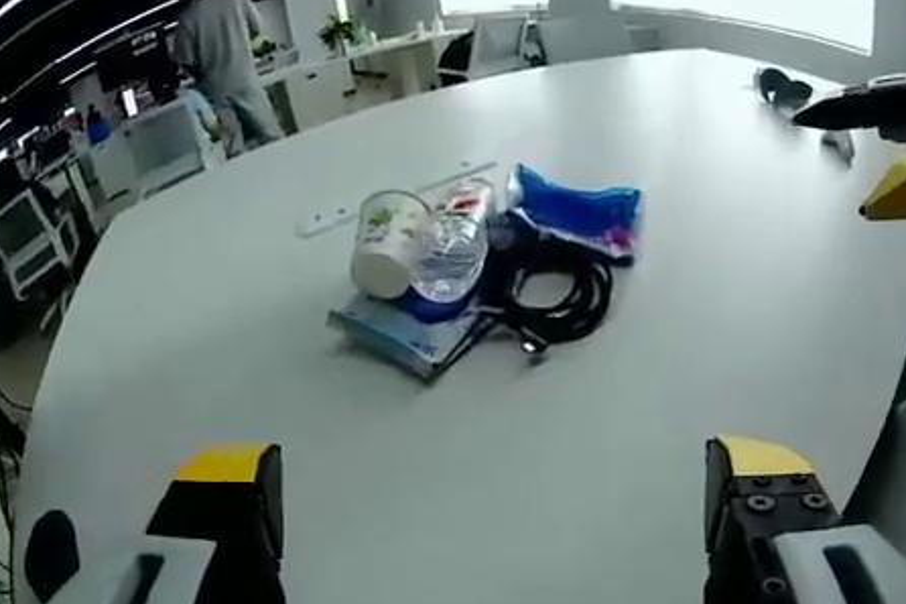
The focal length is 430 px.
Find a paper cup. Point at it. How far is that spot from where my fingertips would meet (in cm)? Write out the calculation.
Where the fingertips would meet: at (472, 432), depth ≈ 12.4 cm
Paper cup: at (391, 218), depth ≈ 36.6 cm
Ahead = object depth - fingertip depth = 36.6 - 12.4 = 24.2 cm
Right of the fingertips ≈ -7.5 cm
Down from the fingertips ≈ -9.2 cm
Straight-line distance = √(ahead² + right² + down²) = √(24.2² + (-7.5)² + (-9.2)²) = 27.0 cm
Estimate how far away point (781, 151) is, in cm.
57.8
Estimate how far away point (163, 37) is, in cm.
216.1
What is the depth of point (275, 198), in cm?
63.8
